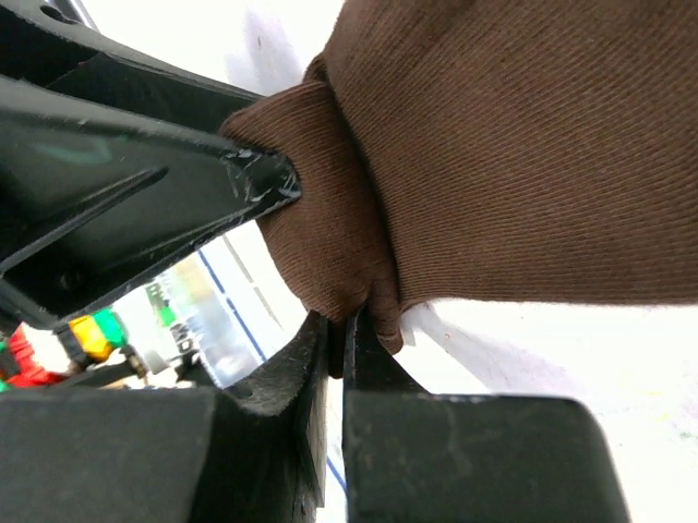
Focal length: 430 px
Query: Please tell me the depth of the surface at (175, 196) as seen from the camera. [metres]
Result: approximately 0.113 m
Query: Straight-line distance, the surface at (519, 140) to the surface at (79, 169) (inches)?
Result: approximately 4.0 in
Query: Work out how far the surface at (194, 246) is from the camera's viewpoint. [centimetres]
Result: approximately 12.2 cm
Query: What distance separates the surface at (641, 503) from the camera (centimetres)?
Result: approximately 10.3 cm
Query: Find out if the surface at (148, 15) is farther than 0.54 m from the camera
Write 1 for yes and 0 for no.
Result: 0
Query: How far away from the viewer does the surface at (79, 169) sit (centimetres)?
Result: approximately 10.4 cm
